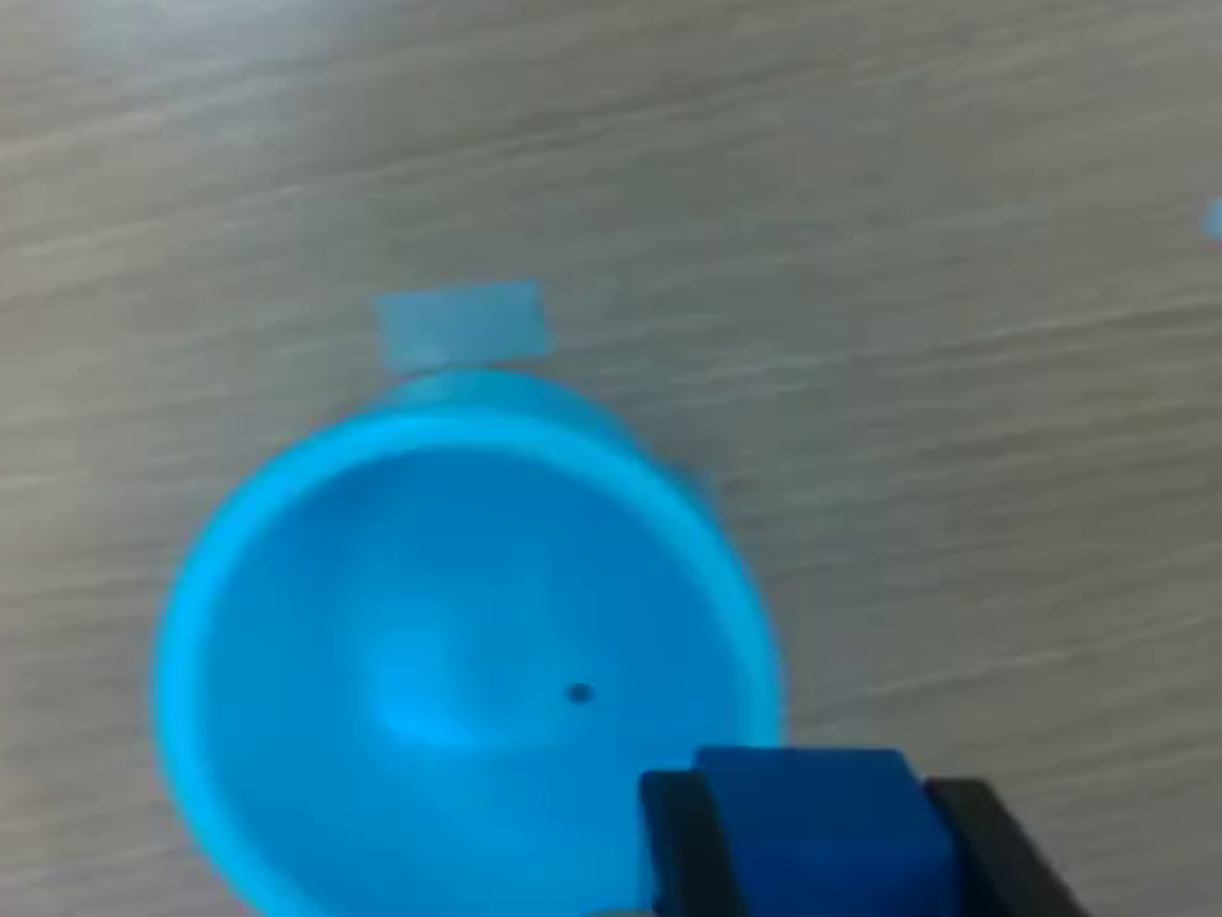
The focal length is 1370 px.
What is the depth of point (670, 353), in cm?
28.2
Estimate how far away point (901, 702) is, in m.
0.297
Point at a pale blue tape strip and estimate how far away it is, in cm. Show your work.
Pixel: (470, 322)
Edges: (383, 334), (544, 317)
Span in the image = √((544 - 383)² + (334 - 317)²) = 162 px
Physical span ≈ 3.3 cm
Distance = focal length · physical span / span in the image = 1370 · 3.3 / 162 = 27.9 cm
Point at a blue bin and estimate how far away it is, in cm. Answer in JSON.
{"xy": [461, 614], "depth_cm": 28.9}
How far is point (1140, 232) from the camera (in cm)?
27.5
